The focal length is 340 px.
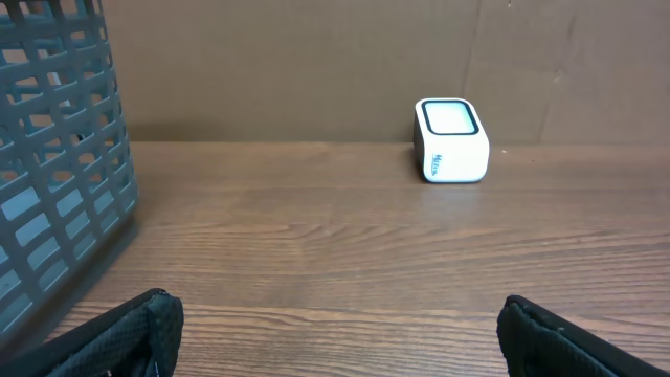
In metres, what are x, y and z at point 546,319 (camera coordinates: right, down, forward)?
(0.048, 0.030, 0.077)

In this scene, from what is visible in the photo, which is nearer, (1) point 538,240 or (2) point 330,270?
(2) point 330,270

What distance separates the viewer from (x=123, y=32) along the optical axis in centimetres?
57.4

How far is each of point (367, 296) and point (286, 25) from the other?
44.3 centimetres

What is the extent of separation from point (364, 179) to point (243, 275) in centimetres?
23.4

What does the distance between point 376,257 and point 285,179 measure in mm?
207

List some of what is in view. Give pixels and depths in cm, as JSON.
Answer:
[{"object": "white barcode scanner", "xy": [451, 140], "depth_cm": 46.1}, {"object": "brown cardboard wall", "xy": [313, 63], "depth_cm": 56.9}, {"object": "grey plastic basket", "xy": [52, 157], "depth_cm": 26.8}]

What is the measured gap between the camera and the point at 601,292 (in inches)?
12.16

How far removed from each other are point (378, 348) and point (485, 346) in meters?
0.084

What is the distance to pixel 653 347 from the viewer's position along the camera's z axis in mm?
262

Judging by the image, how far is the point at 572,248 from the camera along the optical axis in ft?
1.181

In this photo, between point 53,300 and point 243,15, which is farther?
point 243,15

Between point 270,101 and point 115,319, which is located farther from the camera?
point 270,101

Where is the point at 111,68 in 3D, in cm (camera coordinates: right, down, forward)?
(-21.3, -11.5, 31.9)

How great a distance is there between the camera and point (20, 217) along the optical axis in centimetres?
23.4

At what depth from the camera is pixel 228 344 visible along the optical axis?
10.71 inches

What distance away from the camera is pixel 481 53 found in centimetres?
53.6

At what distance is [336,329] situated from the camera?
28.2 cm
